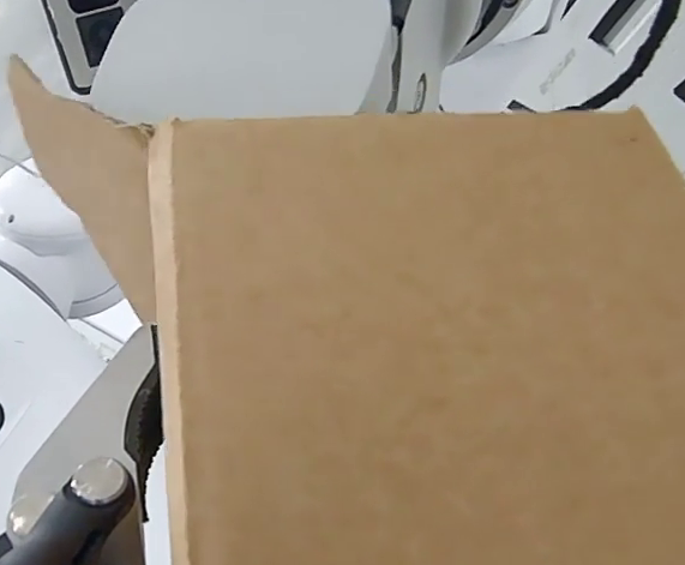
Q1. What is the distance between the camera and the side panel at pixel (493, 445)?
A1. I'd say 7 centimeters.

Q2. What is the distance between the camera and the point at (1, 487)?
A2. I'd say 27 centimeters.

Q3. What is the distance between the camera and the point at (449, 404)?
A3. I'd say 7 centimeters.

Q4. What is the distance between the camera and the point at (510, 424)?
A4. I'd say 7 centimeters.

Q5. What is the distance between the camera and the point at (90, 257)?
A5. I'd say 46 centimeters.

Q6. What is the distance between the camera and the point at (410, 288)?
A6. I'd say 8 centimeters.

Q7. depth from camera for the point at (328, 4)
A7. Looks like 11 centimeters.

